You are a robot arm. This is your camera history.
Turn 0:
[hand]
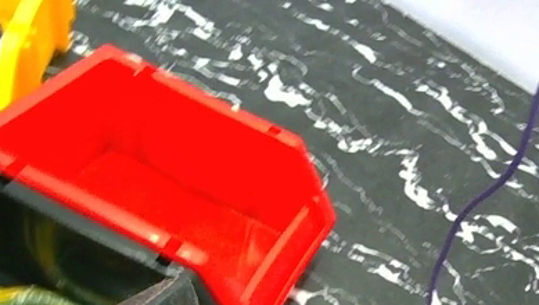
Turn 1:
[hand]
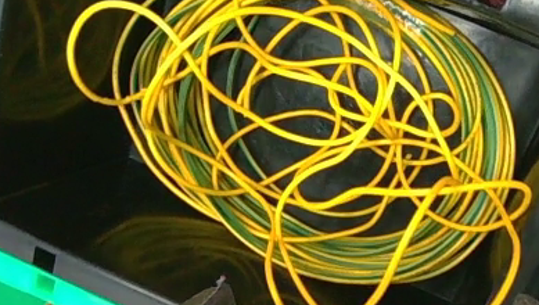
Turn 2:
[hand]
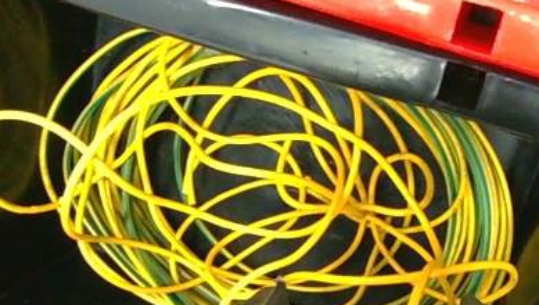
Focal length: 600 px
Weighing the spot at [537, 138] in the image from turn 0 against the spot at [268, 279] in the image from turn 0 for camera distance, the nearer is the spot at [268, 279] in the image from turn 0.
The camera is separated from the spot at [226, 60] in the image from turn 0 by 562 mm.
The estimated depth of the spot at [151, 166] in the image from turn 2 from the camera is 205 mm.
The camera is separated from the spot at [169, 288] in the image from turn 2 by 189 mm.
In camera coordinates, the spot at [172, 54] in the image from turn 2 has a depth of 180 mm.
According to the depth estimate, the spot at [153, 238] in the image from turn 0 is 306 mm from the camera.
